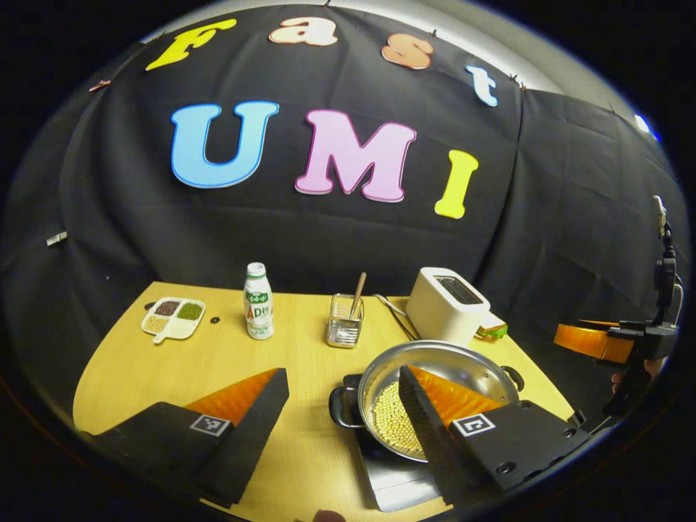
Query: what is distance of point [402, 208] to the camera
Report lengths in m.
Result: 0.775
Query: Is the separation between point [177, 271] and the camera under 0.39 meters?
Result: nope
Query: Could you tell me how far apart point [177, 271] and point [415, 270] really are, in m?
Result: 0.894
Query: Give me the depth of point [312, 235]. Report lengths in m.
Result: 0.743
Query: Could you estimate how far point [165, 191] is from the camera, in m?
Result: 0.527
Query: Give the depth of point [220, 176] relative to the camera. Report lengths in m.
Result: 0.576
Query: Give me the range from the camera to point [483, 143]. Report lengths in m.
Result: 0.717
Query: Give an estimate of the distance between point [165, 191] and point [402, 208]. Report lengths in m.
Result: 0.796
